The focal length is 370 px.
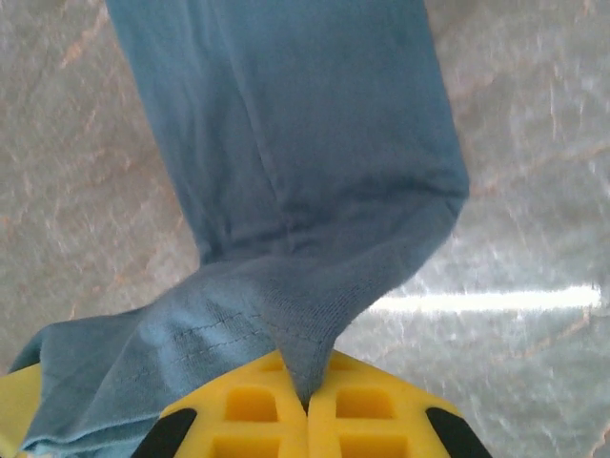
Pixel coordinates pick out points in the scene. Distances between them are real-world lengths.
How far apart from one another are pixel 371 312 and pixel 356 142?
119 mm

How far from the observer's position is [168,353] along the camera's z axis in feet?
0.459

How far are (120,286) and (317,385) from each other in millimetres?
360

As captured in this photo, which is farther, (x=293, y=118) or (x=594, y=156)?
(x=293, y=118)

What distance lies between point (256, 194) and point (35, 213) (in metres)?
0.286

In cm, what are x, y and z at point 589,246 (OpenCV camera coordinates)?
(15.2, 1.1, 20.0)

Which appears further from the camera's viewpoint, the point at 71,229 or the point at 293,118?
the point at 71,229

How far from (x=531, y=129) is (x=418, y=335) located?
14.6 centimetres

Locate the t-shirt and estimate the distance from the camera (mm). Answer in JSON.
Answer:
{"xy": [305, 143], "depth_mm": 246}

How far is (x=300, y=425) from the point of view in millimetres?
60

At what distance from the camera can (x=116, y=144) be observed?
32.0cm

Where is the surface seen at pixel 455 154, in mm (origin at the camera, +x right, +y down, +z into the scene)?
(83, -41, 212)

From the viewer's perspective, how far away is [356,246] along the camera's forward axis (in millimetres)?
244

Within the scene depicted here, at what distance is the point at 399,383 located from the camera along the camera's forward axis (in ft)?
0.236

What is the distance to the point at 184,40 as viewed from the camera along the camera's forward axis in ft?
0.865

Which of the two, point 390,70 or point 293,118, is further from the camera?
point 293,118

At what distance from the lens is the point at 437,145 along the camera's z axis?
0.214 m

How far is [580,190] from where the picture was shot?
0.194 metres
